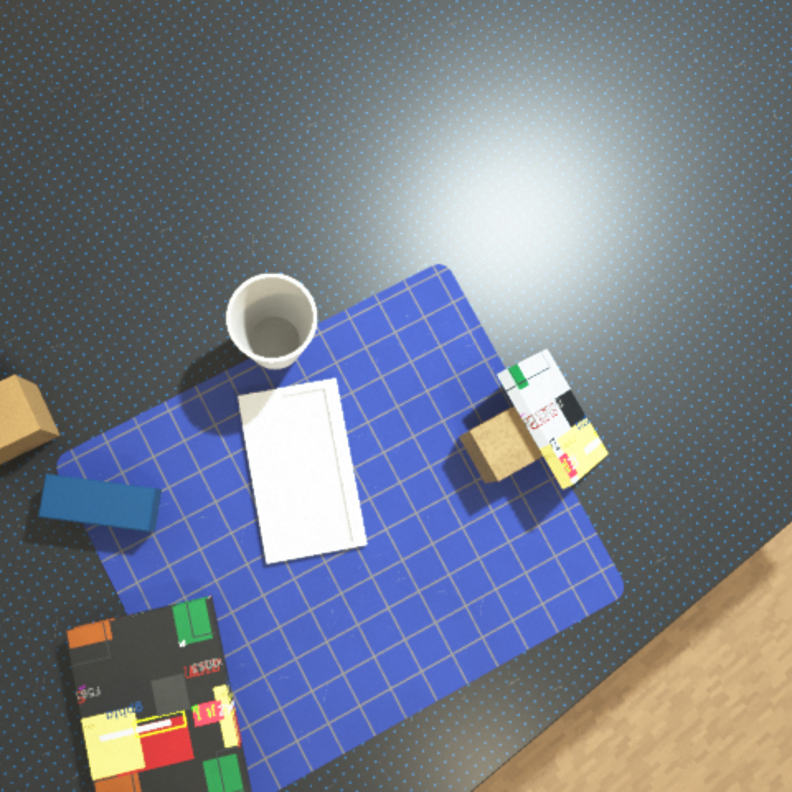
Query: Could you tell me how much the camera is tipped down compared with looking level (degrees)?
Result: ~80°
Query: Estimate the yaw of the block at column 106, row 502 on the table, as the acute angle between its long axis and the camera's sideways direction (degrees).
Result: ~7°
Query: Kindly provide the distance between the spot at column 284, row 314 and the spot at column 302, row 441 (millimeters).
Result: ~123 millimeters
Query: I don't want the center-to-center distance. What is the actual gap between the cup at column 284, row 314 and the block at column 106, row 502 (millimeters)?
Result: ~146 millimeters
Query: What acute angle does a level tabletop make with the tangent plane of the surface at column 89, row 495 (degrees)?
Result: ~0°
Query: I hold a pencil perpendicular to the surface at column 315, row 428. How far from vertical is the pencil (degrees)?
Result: ~0°
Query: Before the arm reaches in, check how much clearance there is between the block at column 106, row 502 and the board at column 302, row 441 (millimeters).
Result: ~85 millimeters
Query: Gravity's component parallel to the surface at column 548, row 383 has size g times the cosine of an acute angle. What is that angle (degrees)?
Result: ~43°
